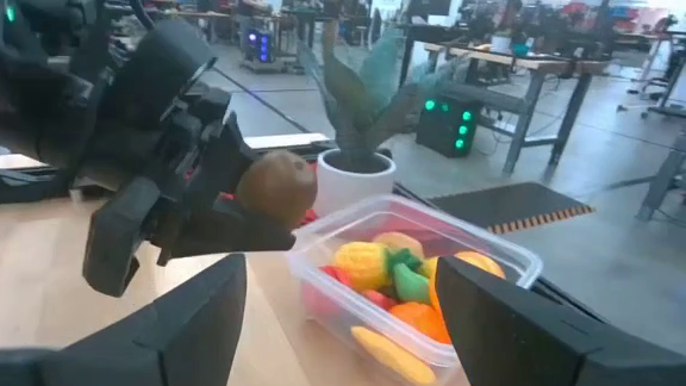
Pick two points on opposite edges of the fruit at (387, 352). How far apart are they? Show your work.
Physical size ~ 6.7 cm
Edges: (352, 329), (434, 383)
Apparent size = sqrt((434 - 352)**2 + (383 - 329)**2) = 98 px
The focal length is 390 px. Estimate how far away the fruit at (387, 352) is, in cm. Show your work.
Depth = focal length * physical size / apparent size = 390 * 6.7 / 98 = 26.7 cm
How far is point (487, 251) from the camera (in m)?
0.361
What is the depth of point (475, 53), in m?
3.154
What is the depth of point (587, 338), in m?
0.061
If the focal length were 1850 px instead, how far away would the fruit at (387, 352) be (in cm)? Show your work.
Depth = focal length * physical size / apparent size = 1850 * 6.7 / 98 = 126.5 cm
